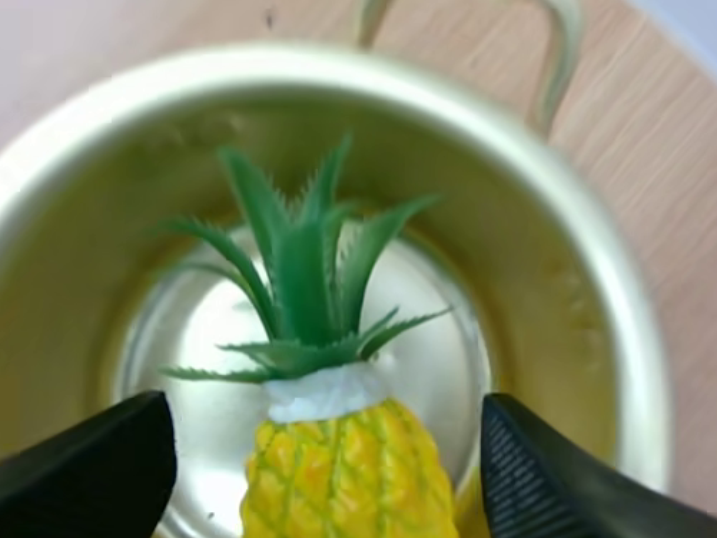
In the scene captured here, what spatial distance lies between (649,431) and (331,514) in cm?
7.1

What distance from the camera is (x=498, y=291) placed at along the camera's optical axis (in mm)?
164

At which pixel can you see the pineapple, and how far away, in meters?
(342, 502), 0.120 meters

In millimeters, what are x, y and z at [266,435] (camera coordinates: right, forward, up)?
(-22, 136, -40)

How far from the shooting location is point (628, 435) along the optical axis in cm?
11.7

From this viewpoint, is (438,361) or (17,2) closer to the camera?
(438,361)

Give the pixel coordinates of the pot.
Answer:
(601, 291)

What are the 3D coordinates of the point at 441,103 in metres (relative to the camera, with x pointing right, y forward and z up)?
(0.019, 0.126, 0.038)

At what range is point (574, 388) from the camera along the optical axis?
0.136 m

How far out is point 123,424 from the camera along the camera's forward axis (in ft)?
0.324

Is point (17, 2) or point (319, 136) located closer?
point (319, 136)

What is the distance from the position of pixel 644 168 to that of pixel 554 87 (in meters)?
0.046

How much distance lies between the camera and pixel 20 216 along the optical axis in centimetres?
12.1

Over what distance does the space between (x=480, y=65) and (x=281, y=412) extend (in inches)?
5.91

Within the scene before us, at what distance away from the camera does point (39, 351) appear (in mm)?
144

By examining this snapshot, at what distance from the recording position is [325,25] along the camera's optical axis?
20.9 cm

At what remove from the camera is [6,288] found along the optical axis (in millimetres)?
127

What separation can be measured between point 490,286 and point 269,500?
87 millimetres

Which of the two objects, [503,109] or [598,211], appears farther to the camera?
[503,109]
